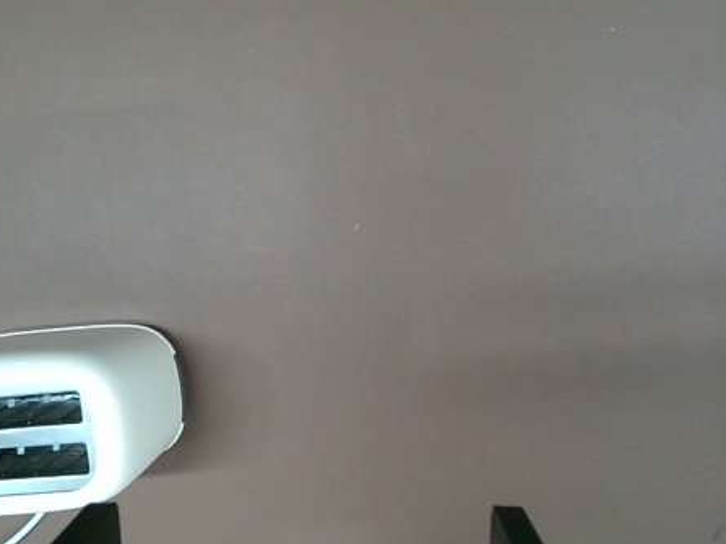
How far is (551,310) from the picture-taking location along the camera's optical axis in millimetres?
628

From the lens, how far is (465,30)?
61.3cm

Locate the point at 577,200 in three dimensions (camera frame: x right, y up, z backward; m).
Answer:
(0.208, 0.069, -0.622)

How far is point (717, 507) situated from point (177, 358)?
57.1 cm

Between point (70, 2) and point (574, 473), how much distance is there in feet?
2.245

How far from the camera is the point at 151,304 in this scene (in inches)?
24.77

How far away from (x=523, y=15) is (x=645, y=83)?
0.133 meters

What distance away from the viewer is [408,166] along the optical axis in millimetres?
620

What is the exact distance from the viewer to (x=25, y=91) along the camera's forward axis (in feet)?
2.028

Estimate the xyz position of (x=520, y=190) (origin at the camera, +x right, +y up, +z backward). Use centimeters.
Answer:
(15.3, 7.8, -62.1)

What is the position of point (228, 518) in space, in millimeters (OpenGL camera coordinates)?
(-141, -259, -641)

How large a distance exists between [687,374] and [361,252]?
0.348 metres

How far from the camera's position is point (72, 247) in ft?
2.055

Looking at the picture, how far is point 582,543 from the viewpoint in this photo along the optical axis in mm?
640

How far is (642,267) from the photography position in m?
0.625

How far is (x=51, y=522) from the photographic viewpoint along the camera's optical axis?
642 millimetres

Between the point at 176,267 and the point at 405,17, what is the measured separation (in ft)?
1.080

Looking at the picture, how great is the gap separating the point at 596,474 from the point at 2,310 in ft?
2.070
